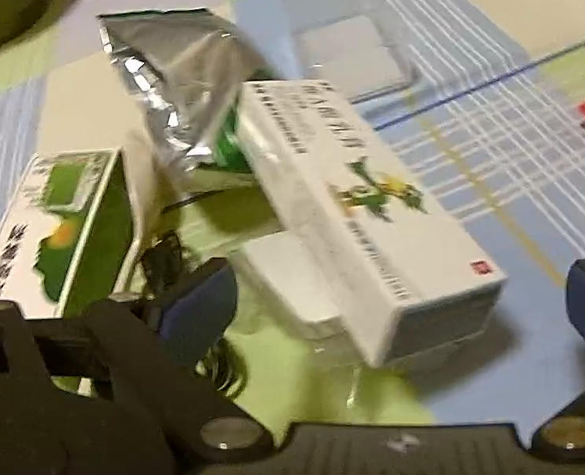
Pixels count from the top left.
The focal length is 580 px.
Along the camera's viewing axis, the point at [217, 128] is 24.2 centimeters out.
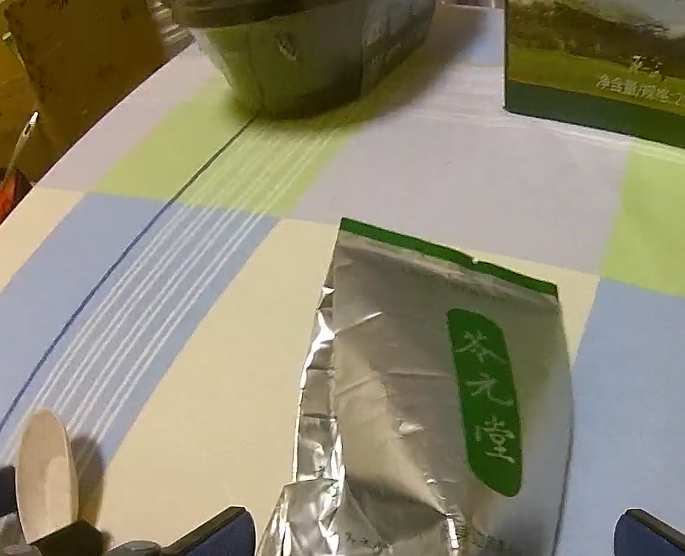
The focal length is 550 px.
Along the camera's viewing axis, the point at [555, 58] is 25.5 centimeters out.
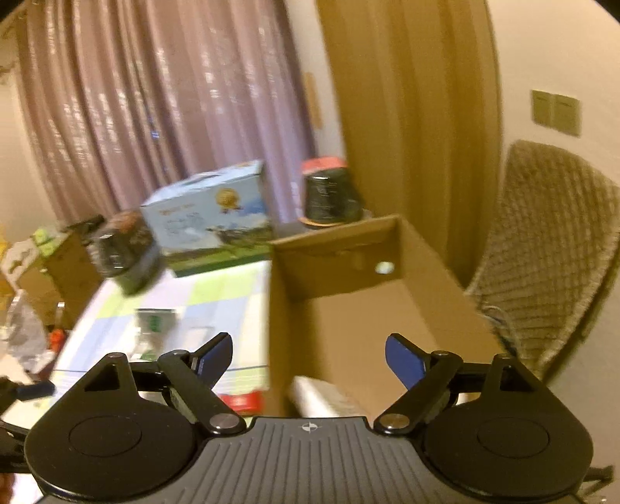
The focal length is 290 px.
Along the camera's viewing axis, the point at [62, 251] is 103.0 centimeters out.
